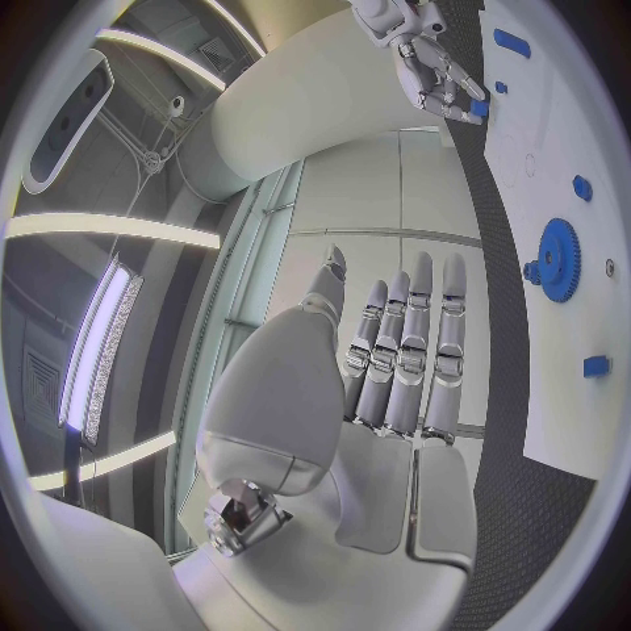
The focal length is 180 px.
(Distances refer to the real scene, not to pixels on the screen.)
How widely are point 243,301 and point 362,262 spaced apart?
1468 millimetres

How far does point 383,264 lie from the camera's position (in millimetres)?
990

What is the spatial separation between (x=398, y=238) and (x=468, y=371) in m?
0.72

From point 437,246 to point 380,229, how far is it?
0.36 m

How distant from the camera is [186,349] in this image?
59.11 inches

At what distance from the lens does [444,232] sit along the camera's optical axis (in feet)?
2.83

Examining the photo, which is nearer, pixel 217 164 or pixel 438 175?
pixel 438 175

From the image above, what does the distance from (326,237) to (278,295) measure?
487mm

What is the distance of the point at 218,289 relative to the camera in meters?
1.79

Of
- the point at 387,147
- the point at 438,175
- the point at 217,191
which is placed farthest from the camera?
the point at 217,191

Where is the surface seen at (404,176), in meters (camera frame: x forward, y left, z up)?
(1.050, -0.634, 0.837)

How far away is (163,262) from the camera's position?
1368 millimetres

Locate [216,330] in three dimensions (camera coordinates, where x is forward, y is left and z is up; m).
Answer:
(1.847, 1.162, -0.100)

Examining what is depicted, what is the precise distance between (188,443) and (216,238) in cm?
180.6

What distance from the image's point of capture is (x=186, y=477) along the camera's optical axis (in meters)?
1.47

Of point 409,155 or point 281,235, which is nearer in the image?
point 409,155

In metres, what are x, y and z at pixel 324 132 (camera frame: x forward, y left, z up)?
(1.063, -0.050, 1.139)

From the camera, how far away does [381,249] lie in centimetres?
101.6

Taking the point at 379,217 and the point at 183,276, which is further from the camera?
the point at 183,276

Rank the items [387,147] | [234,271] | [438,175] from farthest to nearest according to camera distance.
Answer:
[234,271] > [387,147] > [438,175]

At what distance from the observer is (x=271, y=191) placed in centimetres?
220.0

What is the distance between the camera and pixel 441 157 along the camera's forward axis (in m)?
0.96

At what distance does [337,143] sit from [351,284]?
0.97 metres
